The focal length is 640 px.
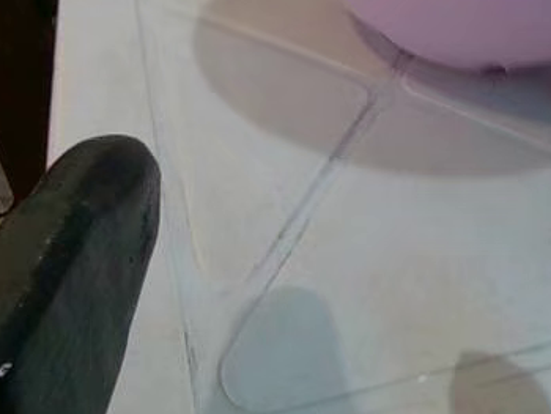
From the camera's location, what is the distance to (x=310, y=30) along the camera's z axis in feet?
0.722

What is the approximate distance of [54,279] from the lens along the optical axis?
0.067 metres

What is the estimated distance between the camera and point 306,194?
6.35 inches

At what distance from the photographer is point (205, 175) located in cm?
16.7

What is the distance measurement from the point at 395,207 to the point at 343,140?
0.029 metres

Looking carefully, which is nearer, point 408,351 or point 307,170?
point 408,351

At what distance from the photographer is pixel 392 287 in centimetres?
14.0

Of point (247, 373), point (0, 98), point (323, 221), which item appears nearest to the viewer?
point (247, 373)

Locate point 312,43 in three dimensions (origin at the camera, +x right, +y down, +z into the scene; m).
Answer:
(0.013, -0.056, 0.214)

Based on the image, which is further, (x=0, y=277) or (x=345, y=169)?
(x=345, y=169)

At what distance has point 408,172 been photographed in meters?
0.167

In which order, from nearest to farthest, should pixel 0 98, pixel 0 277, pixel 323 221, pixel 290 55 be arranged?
pixel 0 277 < pixel 323 221 < pixel 290 55 < pixel 0 98

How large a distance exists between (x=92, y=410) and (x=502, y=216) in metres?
0.110

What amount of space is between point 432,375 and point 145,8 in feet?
0.558

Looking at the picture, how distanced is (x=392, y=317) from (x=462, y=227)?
0.106ft

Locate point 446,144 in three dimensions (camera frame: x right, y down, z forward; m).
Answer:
(0.048, -0.018, 0.175)

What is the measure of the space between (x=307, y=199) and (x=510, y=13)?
0.230 ft

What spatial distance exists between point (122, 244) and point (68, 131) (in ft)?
0.348

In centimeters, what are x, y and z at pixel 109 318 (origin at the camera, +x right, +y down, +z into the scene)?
(-2.0, 1.4, 8.2)

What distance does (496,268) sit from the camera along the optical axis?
0.469ft

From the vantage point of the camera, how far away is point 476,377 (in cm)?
12.4

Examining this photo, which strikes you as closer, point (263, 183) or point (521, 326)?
point (521, 326)

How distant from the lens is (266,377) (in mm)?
125
